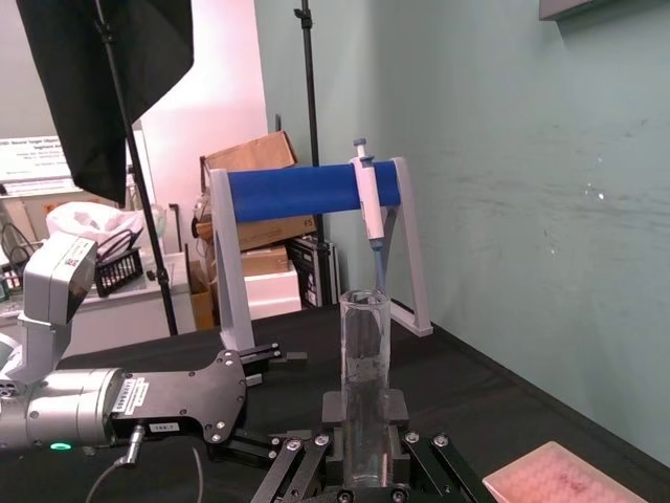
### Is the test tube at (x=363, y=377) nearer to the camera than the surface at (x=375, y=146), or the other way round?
The test tube at (x=363, y=377)

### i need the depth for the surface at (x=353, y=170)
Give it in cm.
61.4 cm

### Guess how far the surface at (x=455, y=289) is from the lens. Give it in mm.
1083 mm

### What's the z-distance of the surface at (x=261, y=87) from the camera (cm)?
250.4 cm

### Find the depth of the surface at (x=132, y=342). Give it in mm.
1147 mm

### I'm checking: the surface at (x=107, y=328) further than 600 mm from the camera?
Yes

